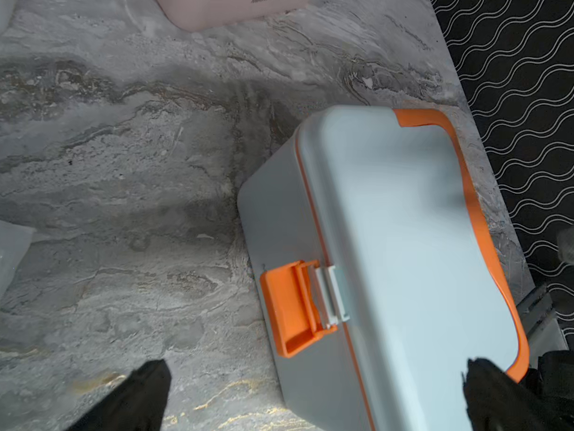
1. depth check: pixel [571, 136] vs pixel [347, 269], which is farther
pixel [571, 136]
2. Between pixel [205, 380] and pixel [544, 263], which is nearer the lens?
pixel [205, 380]
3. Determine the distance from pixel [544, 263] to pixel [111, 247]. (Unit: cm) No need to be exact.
73cm
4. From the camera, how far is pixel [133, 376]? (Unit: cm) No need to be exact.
9cm
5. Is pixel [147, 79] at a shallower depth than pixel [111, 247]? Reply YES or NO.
NO
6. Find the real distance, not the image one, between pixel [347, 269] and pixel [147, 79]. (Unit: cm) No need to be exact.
25cm
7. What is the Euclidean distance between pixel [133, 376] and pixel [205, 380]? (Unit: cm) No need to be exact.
19cm
